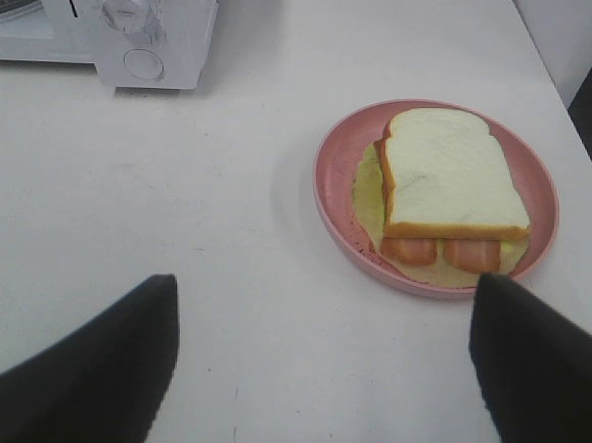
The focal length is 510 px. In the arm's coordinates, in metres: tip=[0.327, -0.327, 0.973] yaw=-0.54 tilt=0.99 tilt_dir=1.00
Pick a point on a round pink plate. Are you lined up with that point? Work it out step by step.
Round pink plate: pixel (334, 199)
Where the gripper would land if lowered vertically: below the picture
Offset right in the picture ≈ 0.026 m
Offset up in the picture ≈ 0.198 m
Picture right, in the arm's axes = (cos(yaw), sin(yaw)) = (cos(-0.54), sin(-0.54)) = (0.858, -0.514)
Picture up, in the arm's axes = (-sin(yaw), cos(yaw)) = (0.514, 0.858)
Move = offset right * picture right + offset up * picture up = 0.026 * (0.858, -0.514) + 0.198 * (0.514, 0.858) = (0.124, 0.157) m
Goal = tip + move = (0.327, -0.327) + (0.124, 0.157) = (0.451, -0.170) m
Length of the move = sqrt(0.124^2 + 0.157^2) = 0.200 m
Lined up (within 0.02 m)? 0.200 >= 0.02, so no
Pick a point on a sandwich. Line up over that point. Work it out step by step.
Sandwich: pixel (450, 171)
Where the gripper would land if lowered vertically: below the picture
Offset right in the picture ≈ 0.115 m
Offset up in the picture ≈ 0.197 m
Picture right, in the arm's axes = (cos(yaw), sin(yaw)) = (cos(-0.54), sin(-0.54)) = (0.858, -0.514)
Picture up, in the arm's axes = (-sin(yaw), cos(yaw)) = (0.514, 0.858)
Move = offset right * picture right + offset up * picture up = 0.115 * (0.858, -0.514) + 0.197 * (0.514, 0.858) = (0.200, 0.110) m
Goal = tip + move = (0.327, -0.327) + (0.200, 0.110) = (0.527, -0.217) m
Length of the move = sqrt(0.200^2 + 0.110^2) = 0.228 m
Lined up already (within 0.02 m)? 0.228 >= 0.02, so no
